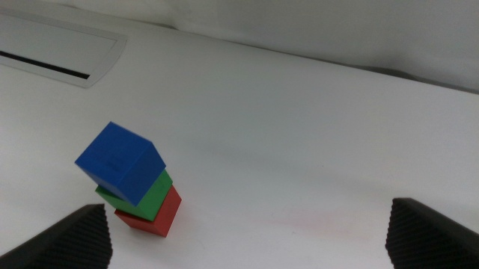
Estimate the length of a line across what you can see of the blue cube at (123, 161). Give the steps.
Physical size ≈ 6.9 cm
Opposite edges: (94, 139), (152, 184)
Size in the image = √((152 - 94)² + (184 - 139)²) = 73 px
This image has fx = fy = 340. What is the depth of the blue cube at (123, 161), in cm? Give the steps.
Depth = focal length · physical size / size in the image = 340 · 6.9 / 73 = 32.1 cm
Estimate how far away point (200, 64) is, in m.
0.57
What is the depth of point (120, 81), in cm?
56.0
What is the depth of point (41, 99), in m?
0.55
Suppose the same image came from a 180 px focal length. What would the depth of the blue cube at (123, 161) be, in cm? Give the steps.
Depth = focal length · physical size / size in the image = 180 · 6.9 / 73 = 17.0 cm
